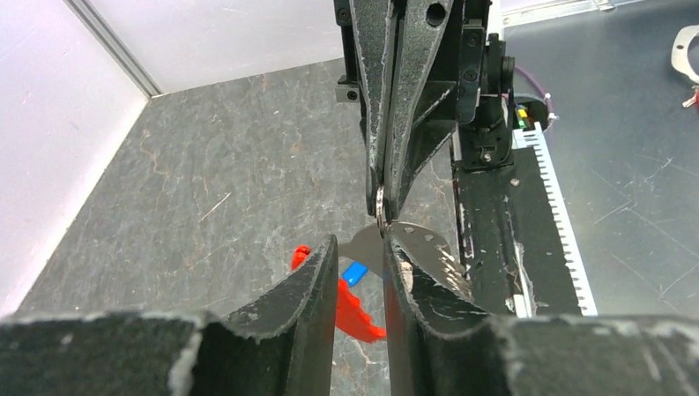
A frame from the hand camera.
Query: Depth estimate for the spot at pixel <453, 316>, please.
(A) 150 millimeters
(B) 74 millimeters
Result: (B)
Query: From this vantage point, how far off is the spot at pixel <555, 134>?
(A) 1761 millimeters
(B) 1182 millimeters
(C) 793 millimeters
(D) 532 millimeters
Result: (D)
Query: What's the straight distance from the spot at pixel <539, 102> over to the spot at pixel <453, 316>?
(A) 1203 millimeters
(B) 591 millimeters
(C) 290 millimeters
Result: (B)
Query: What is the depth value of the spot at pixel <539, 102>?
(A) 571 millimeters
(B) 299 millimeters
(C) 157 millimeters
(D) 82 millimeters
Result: (A)
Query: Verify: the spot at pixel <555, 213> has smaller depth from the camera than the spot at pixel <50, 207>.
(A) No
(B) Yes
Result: (B)
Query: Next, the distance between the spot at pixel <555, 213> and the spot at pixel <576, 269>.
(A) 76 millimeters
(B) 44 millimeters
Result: (A)
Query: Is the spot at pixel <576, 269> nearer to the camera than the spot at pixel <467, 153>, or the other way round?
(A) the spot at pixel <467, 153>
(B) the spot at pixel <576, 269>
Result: (B)
